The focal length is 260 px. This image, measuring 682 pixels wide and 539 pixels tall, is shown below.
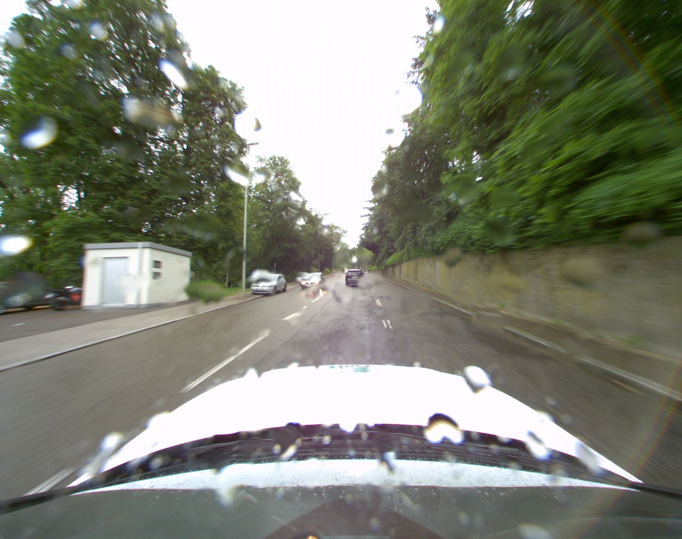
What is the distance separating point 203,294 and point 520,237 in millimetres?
16868

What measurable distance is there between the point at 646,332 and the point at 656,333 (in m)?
0.17

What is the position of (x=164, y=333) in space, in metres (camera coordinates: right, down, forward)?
(-4.82, 1.71, 6.80)

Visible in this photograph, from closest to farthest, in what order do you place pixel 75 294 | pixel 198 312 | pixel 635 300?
1. pixel 635 300
2. pixel 198 312
3. pixel 75 294

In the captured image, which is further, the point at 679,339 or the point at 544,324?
the point at 544,324

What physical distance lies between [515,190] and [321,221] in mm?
57832

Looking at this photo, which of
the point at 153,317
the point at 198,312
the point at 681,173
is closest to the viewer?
the point at 681,173

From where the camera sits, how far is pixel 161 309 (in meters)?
11.2

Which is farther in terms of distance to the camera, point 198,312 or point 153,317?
point 198,312

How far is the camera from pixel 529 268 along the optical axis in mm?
7363

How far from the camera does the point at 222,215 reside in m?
20.4

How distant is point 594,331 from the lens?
5214 millimetres

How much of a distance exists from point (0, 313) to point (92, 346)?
11.0 meters

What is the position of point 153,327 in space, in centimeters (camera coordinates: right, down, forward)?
(-592, 181, 783)

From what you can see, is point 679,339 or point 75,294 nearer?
point 679,339

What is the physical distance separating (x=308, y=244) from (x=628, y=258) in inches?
1371

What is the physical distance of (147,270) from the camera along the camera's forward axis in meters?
12.0

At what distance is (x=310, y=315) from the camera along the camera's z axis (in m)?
8.54

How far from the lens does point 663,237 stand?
4064 millimetres

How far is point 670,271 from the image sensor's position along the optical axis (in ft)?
12.9

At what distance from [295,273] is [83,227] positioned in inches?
864

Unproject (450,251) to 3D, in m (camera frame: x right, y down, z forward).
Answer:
(5.07, -0.77, 12.32)

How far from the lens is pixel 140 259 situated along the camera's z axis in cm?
1193
